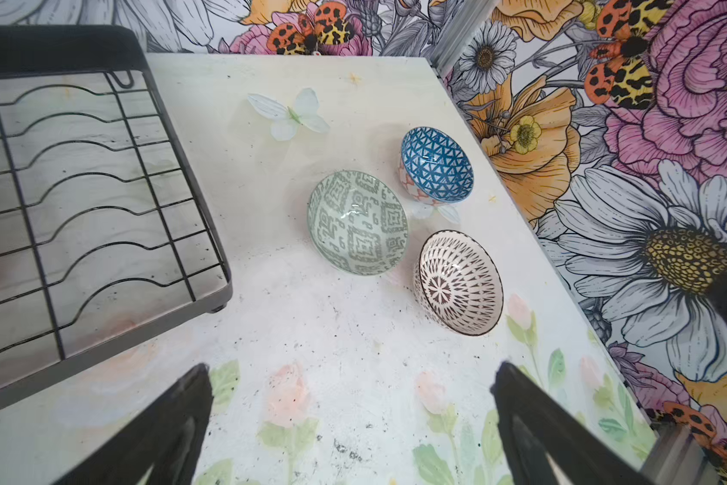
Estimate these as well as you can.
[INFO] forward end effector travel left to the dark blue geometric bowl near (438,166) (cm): 38
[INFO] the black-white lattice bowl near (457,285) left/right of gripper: right
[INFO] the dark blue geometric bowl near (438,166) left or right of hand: right
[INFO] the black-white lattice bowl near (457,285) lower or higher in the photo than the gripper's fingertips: higher
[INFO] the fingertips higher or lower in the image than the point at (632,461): higher
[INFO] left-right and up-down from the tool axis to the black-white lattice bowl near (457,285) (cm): right: 14 / down: 16
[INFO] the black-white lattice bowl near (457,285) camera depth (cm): 38
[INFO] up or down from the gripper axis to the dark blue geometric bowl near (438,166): down
